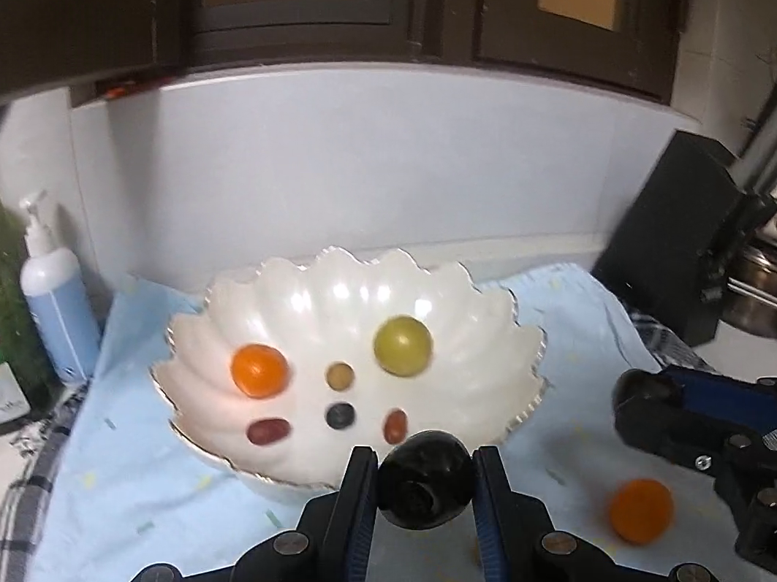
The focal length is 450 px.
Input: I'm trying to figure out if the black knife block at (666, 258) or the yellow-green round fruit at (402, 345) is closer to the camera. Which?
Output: The yellow-green round fruit.
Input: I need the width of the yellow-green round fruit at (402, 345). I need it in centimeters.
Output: Approx. 4.6 cm.
